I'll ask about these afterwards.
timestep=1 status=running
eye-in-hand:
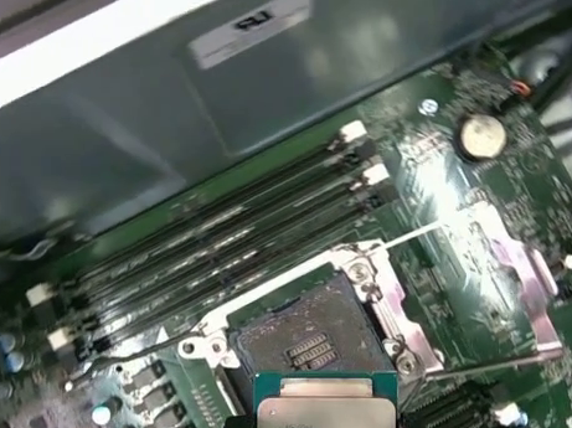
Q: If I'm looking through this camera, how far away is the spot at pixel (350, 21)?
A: Around 14.1 cm.
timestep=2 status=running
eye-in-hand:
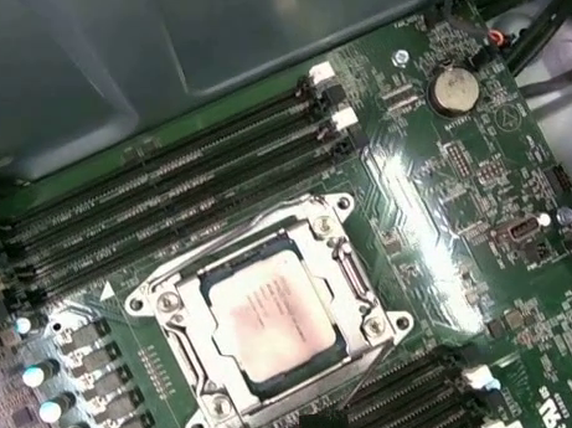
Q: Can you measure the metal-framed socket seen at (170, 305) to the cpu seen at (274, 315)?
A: My estimate is 4.1 cm.
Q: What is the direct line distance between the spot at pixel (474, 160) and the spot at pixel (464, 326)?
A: About 7.2 cm apart.
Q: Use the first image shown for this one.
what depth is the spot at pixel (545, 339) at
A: I'd say 17.0 cm.
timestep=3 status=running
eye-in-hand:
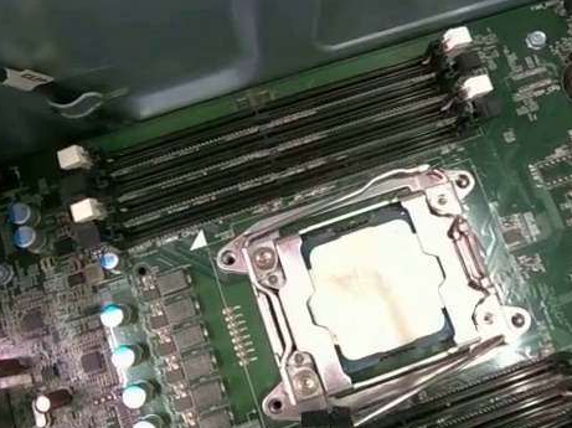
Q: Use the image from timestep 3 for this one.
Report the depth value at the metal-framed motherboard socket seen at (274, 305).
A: Somewhere near 17.6 cm.
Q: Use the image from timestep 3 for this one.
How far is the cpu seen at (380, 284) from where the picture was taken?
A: Roughly 17.4 cm from the viewpoint.
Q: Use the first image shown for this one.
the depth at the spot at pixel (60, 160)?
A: Maybe 13.5 cm.
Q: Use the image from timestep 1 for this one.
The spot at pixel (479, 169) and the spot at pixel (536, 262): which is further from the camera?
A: Probably the spot at pixel (479, 169).
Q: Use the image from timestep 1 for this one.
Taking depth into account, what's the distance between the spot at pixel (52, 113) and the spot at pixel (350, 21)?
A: About 8.3 cm.
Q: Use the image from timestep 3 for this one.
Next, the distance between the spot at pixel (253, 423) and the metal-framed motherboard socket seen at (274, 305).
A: Just about 4.2 cm.
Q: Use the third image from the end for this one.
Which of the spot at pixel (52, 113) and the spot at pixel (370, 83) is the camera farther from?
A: I think the spot at pixel (370, 83).
